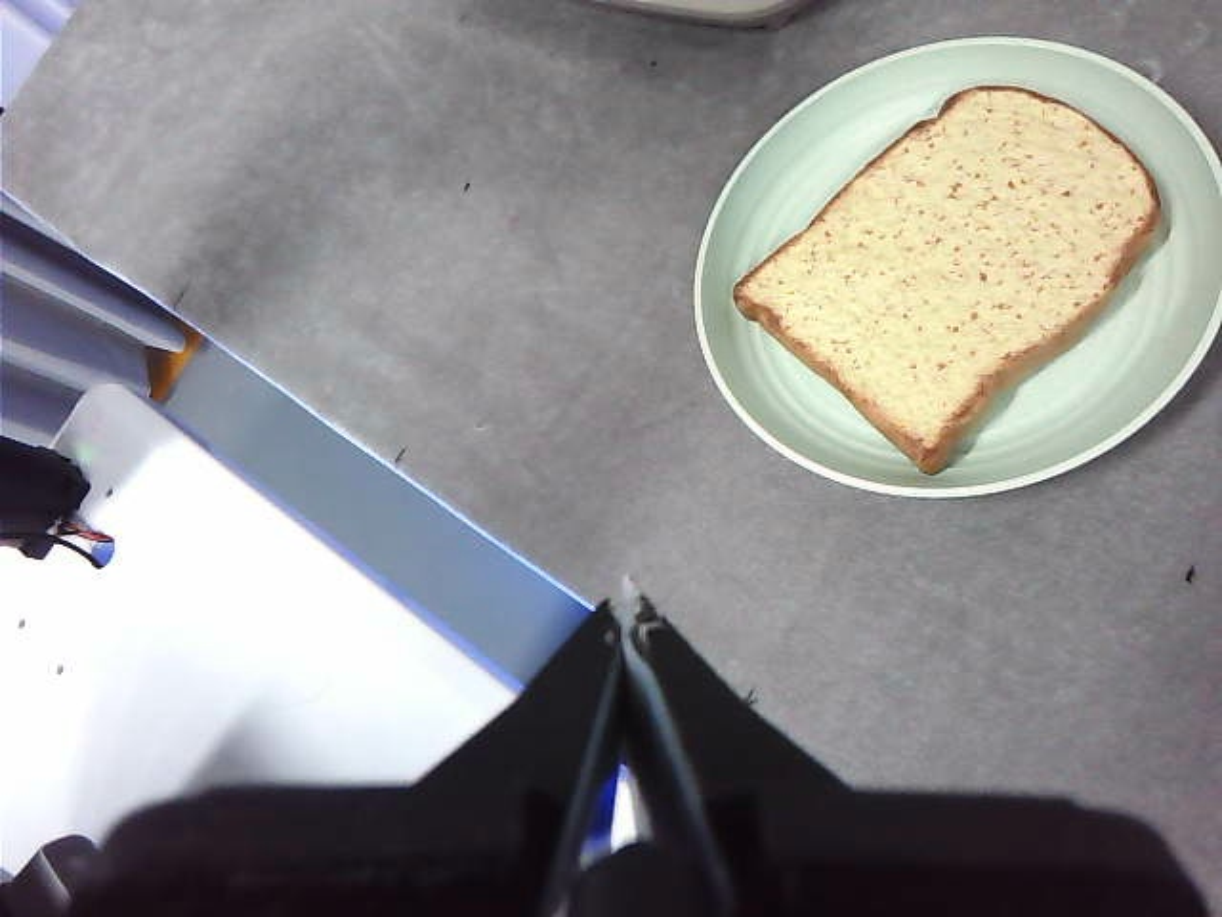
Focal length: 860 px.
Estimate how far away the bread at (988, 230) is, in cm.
33.0
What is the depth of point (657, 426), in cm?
39.2
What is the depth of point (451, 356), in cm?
44.9
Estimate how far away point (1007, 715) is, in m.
0.30
